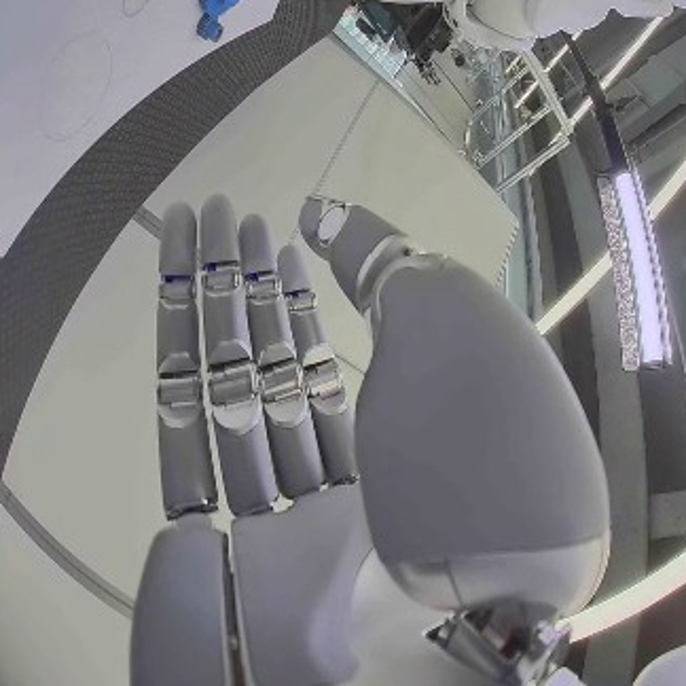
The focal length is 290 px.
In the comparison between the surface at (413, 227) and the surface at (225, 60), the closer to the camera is the surface at (225, 60).
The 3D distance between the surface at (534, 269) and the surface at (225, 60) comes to 293 centimetres.
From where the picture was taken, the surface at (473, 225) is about 138 centimetres away.
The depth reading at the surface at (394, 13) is 127 centimetres.
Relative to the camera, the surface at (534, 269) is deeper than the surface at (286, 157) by 120 centimetres.
